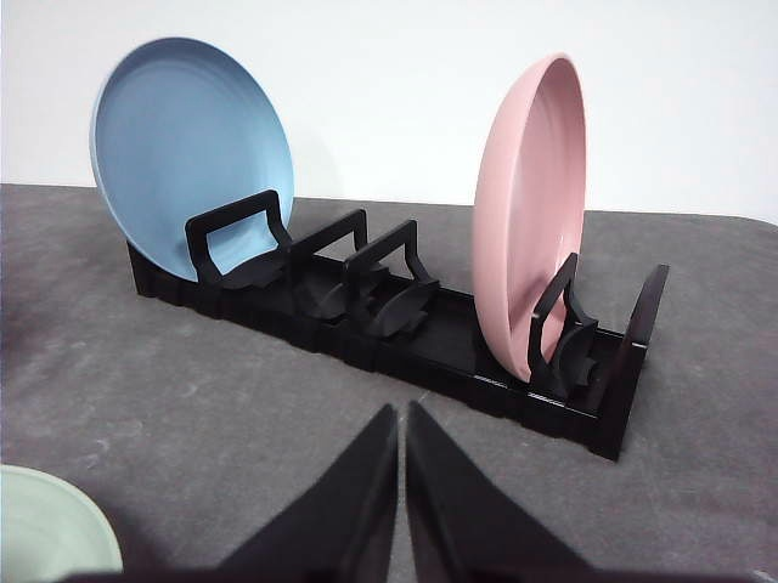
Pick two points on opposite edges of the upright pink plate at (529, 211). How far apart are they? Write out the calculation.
True span ≈ 17.4 cm
Edge pixels: (515, 374), (541, 60)
Span in pixels = √((541 - 515)² + (374 - 60)²) = 315 px
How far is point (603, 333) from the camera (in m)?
0.415
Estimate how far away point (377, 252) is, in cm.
40.5
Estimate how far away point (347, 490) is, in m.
0.086
